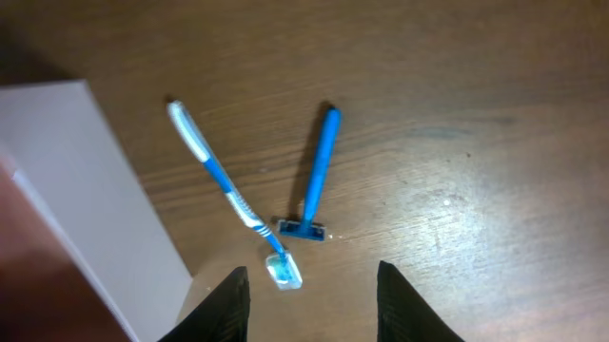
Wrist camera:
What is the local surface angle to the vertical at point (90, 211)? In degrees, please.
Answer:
About 2°.
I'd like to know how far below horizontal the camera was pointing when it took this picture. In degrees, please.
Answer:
About 70°.
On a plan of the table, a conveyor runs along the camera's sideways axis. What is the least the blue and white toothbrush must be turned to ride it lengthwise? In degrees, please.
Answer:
About 65°.
